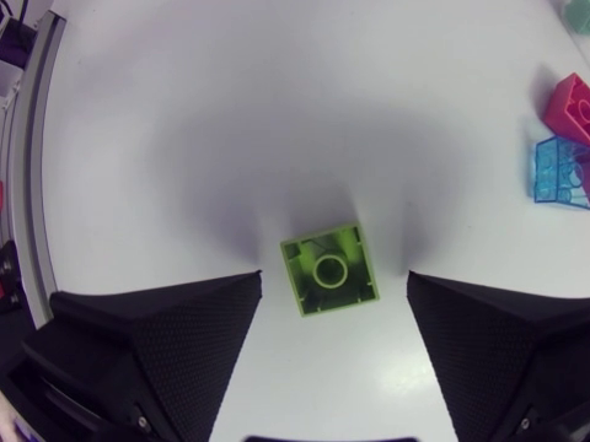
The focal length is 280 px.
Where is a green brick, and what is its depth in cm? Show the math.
Pixel: (322, 278)
Opposite edges: (290, 280), (369, 260)
Apparent size = √((369 − 290)² + (280 − 260)²) = 81 px
Real size ≈ 3.2 cm
Distance = focal length × real size ÷ apparent size = 280 × 3.2 ÷ 81 = 11.1 cm
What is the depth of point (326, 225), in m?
0.127
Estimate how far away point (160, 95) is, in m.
0.135
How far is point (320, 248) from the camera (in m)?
0.111
